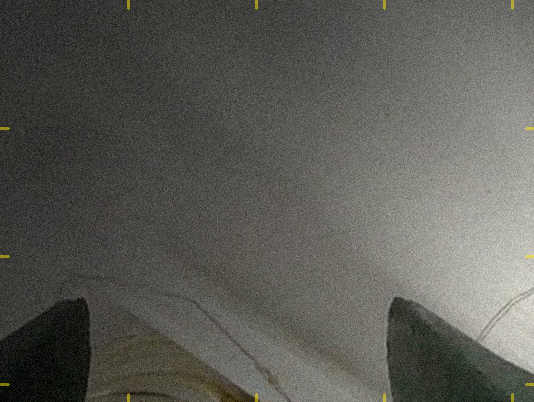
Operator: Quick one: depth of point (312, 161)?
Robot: Roughly 26.7 centimeters
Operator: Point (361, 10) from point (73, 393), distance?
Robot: Roughly 17.2 centimeters
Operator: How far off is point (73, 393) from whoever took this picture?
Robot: Roughly 13.3 centimeters
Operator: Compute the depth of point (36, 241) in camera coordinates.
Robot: Roughly 19.3 centimeters
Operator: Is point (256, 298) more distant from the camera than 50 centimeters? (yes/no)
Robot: No
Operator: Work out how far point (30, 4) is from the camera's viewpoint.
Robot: Roughly 30.3 centimeters
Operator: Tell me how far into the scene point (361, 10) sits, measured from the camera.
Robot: Roughly 25.5 centimeters
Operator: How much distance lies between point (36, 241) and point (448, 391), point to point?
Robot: Roughly 12.5 centimeters
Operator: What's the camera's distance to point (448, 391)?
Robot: Roughly 10.5 centimeters
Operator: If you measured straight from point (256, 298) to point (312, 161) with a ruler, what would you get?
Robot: Roughly 5.6 centimeters
